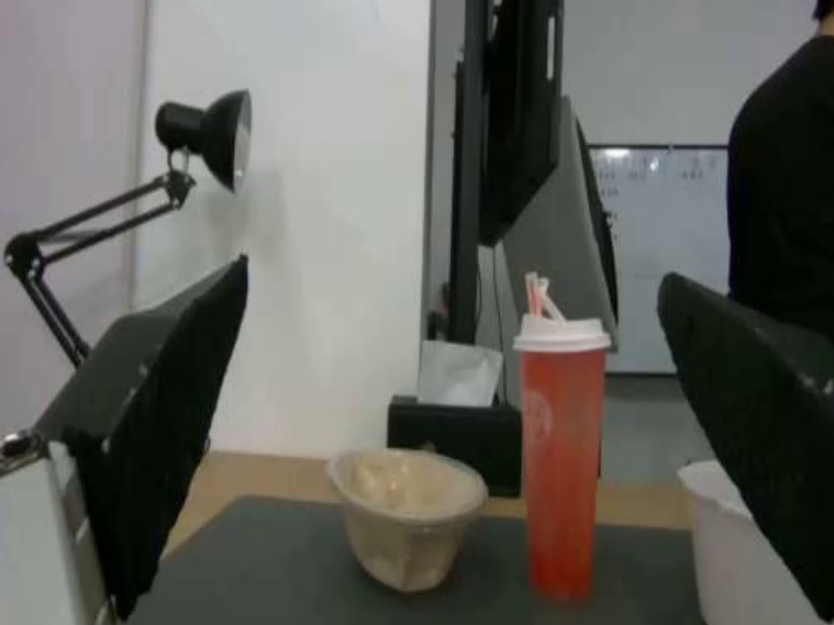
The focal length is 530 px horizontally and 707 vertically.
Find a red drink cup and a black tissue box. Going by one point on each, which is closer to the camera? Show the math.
Red drink cup: pixel (562, 443), depth ~ 48.1 cm
Black tissue box: pixel (455, 434), depth ~ 79.3 cm
Compare the depths: 48.1 < 79.3
Closer to the camera: red drink cup
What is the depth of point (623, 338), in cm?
303.2
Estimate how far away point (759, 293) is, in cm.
133.9
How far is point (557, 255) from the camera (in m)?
2.03
